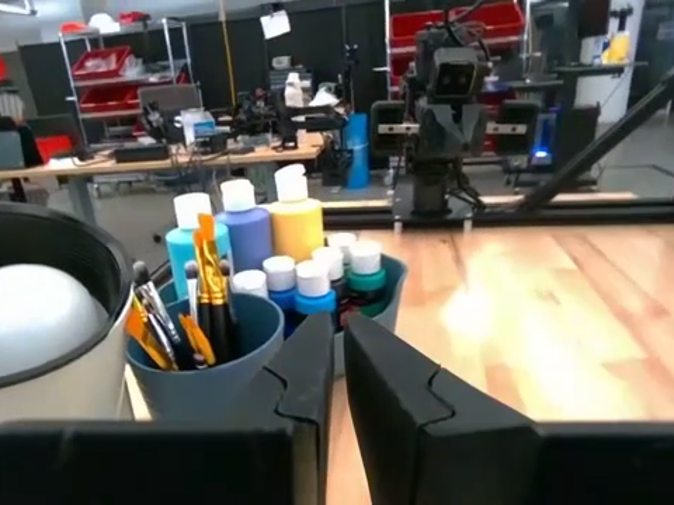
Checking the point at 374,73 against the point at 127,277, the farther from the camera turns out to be the point at 374,73.
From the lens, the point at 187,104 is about 3.08 meters away.
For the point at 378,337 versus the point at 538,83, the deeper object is the point at 538,83.
